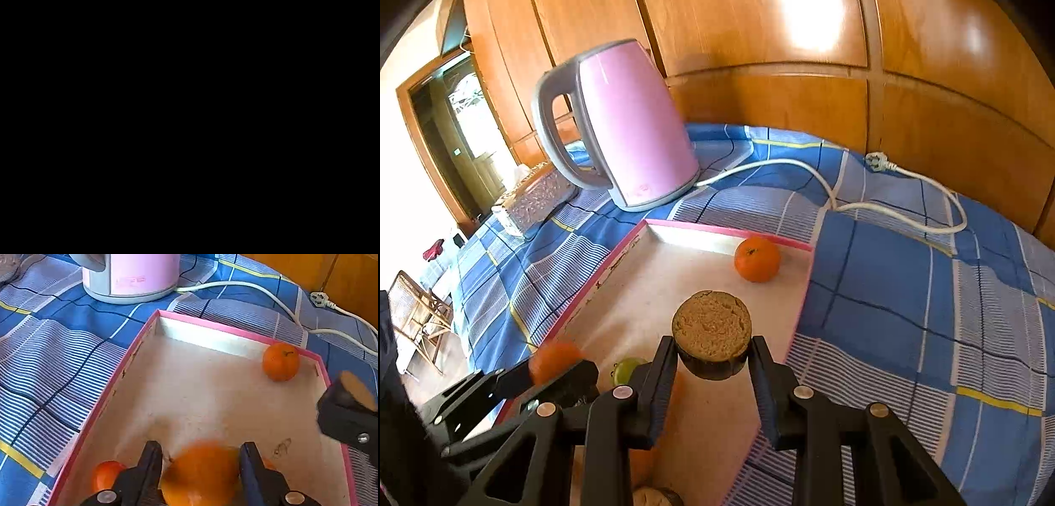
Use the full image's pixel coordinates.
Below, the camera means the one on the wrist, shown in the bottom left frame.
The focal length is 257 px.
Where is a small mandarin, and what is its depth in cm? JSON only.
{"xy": [281, 362], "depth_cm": 23.6}
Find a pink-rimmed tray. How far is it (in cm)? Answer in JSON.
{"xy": [135, 361], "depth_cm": 21.9}
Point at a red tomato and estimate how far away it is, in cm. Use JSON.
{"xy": [105, 474], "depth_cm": 12.9}
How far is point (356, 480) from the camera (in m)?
0.186
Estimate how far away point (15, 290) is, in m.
0.311
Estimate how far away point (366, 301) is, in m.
0.425
